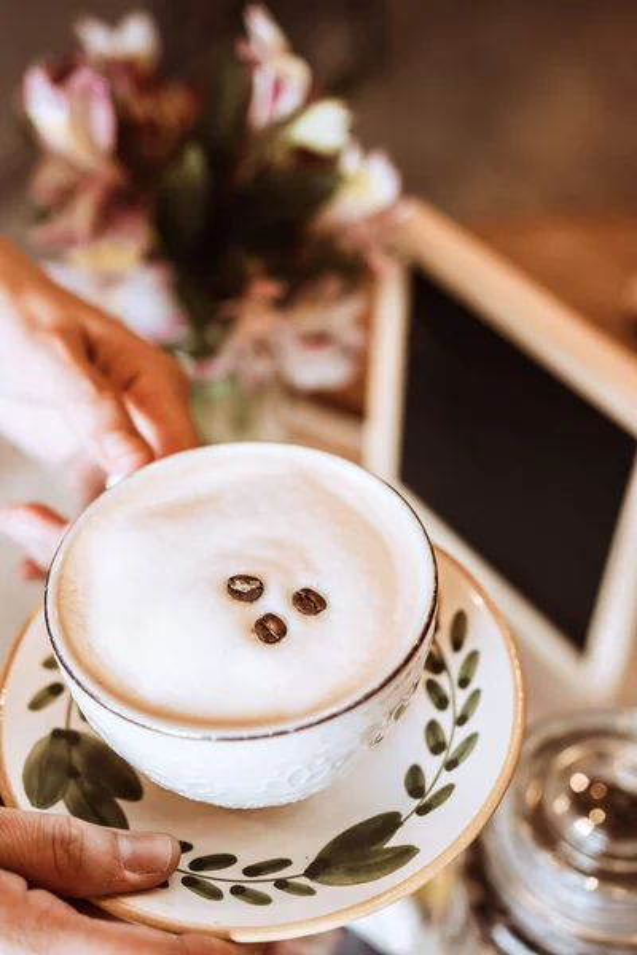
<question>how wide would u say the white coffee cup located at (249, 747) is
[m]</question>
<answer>0.098m</answer>
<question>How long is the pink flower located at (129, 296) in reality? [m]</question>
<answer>0.063m</answer>
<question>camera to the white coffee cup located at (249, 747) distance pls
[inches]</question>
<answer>16.4in</answer>
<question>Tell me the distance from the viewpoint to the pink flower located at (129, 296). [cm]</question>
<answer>65.9cm</answer>
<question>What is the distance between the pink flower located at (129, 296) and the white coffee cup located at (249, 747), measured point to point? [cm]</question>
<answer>29.1cm</answer>
